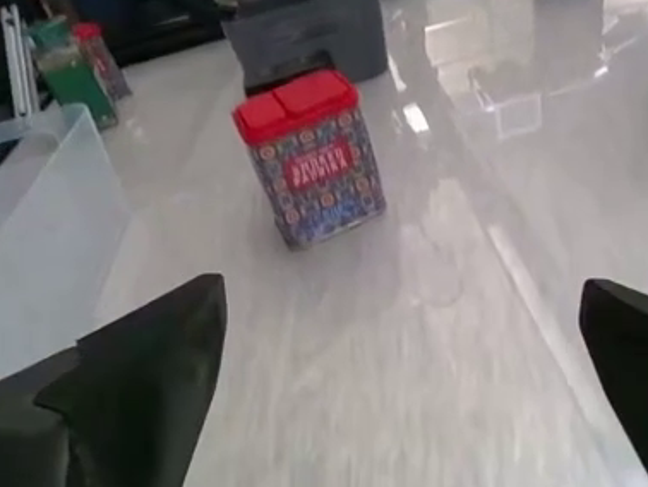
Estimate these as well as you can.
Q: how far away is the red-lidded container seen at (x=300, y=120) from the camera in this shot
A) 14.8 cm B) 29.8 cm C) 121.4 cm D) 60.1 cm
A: B)
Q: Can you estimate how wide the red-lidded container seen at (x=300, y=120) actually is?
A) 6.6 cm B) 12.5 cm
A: A)
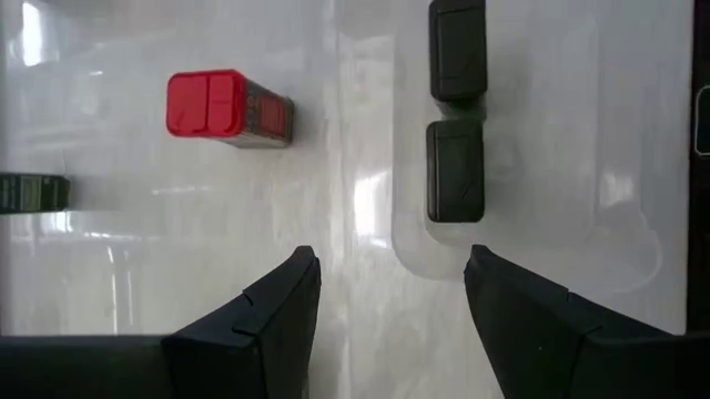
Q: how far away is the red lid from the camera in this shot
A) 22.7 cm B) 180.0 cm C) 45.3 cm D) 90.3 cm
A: A)
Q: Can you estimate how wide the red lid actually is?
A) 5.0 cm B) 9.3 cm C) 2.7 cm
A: A)
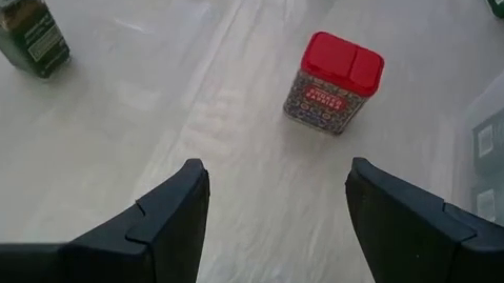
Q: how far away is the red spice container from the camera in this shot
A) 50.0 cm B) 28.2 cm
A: B)
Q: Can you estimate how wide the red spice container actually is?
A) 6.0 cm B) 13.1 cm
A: A)
